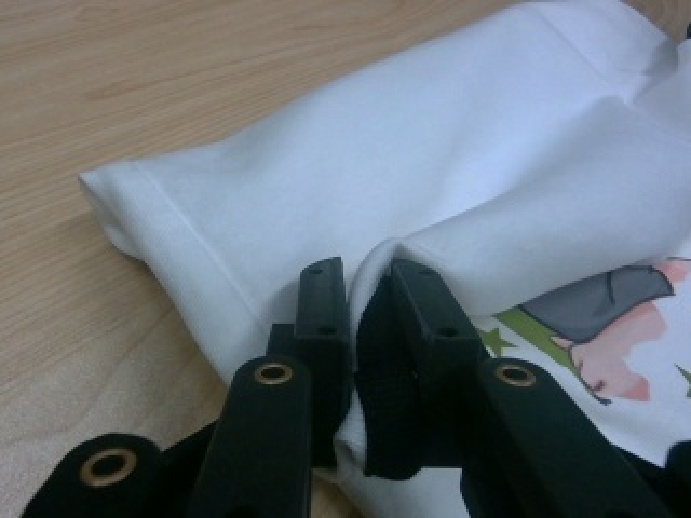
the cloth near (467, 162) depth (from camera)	17.0 centimeters.
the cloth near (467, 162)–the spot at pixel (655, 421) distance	9.6 centimeters.
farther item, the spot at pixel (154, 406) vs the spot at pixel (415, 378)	The spot at pixel (154, 406).
